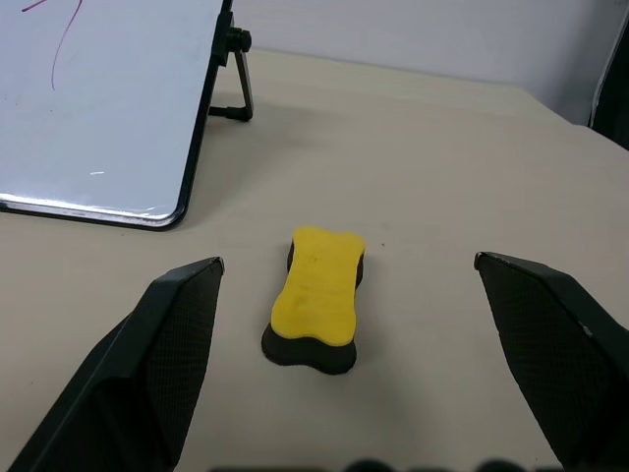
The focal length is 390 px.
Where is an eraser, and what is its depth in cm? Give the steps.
Pixel: (316, 295)
Endpoints: (279, 293), (355, 307)
Apparent size = sqrt((355 - 279)^2 + (307 - 293)^2) = 77 px
Actual size ≈ 3.4 cm
Distance from the camera = focal length * actual size / apparent size = 390 * 3.4 / 77 = 17.2 cm
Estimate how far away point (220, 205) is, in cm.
25.3
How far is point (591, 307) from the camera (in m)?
0.069
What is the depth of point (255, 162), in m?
0.302
